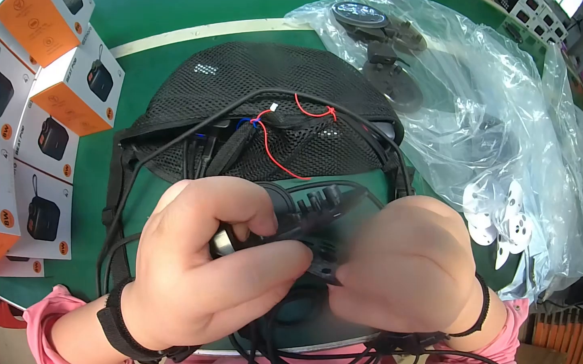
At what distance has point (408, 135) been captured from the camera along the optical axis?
269mm

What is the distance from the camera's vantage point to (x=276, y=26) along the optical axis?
31.1 cm

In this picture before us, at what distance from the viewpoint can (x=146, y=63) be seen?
0.29 meters

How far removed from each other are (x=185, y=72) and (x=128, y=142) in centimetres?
10.1

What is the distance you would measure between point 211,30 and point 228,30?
26 mm

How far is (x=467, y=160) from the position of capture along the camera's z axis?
0.834ft

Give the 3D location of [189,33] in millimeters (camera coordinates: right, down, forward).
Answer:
(-145, -225, 298)

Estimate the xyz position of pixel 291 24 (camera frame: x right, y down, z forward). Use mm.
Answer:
(6, -231, 313)

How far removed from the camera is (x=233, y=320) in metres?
0.10

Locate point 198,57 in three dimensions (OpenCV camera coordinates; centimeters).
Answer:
(-9.5, -13.4, 22.6)

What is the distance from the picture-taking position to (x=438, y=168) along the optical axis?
9.99 inches

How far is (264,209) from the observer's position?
0.326 feet

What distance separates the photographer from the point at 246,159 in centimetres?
22.9

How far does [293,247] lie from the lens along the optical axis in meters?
0.10

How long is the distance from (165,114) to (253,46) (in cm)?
12.1
